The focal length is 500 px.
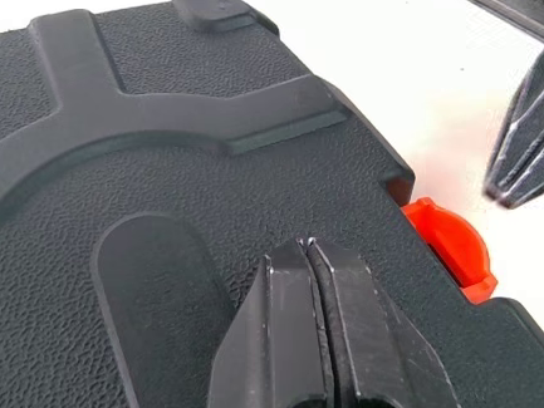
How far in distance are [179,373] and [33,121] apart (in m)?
0.080

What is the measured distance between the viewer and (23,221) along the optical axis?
0.107m

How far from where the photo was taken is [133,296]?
0.319 feet

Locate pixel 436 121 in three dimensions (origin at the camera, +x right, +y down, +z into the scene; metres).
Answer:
(0.072, -0.036, 0.219)

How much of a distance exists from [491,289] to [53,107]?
119 mm

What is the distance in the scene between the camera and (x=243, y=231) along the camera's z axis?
11.1cm

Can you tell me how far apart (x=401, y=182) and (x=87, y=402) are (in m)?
0.089

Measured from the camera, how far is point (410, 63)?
24.6 cm

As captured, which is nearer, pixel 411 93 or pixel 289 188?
pixel 289 188

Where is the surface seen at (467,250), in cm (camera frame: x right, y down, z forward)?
(4.7, 1.1, 11.8)

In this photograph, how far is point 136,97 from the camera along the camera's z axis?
13.4cm

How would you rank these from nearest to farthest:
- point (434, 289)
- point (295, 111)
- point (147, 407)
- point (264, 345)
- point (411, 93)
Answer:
point (264, 345) < point (147, 407) < point (434, 289) < point (295, 111) < point (411, 93)

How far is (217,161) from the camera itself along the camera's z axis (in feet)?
0.406

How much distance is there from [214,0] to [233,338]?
0.134 meters

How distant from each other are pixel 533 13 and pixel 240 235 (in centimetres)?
12.6

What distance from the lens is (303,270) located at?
0.078 meters

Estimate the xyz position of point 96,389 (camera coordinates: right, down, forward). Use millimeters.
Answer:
(-32, 34, 87)

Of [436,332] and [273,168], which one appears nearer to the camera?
[436,332]

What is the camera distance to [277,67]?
5.89 inches

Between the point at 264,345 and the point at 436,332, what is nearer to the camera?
the point at 264,345

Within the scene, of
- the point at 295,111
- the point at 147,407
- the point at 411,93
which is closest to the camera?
the point at 147,407

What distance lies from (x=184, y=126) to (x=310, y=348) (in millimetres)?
79

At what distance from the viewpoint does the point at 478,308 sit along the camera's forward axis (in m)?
0.106
